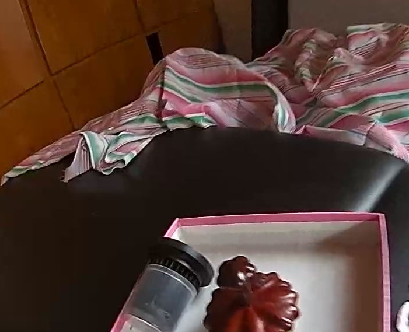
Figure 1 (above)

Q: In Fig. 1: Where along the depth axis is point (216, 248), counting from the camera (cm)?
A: 32.3
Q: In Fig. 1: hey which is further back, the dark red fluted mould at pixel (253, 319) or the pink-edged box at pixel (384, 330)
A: dark red fluted mould
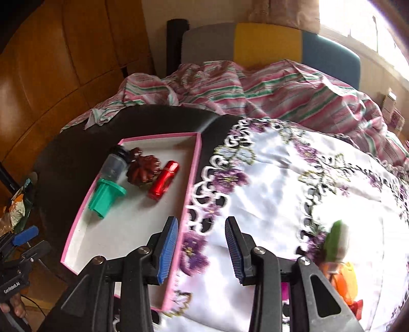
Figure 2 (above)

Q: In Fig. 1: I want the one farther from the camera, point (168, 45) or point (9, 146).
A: point (168, 45)
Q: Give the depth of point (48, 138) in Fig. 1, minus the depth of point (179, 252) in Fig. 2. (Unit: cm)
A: 89.0
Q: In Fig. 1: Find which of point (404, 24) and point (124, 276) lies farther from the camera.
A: point (404, 24)
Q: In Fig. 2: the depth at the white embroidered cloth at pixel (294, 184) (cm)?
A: 24.4
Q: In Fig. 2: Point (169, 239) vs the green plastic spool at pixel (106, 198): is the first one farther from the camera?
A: No
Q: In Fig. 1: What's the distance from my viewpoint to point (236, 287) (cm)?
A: 19.6
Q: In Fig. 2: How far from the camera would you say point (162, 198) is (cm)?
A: 24.6
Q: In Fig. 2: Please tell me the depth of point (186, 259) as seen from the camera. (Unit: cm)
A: 18.3
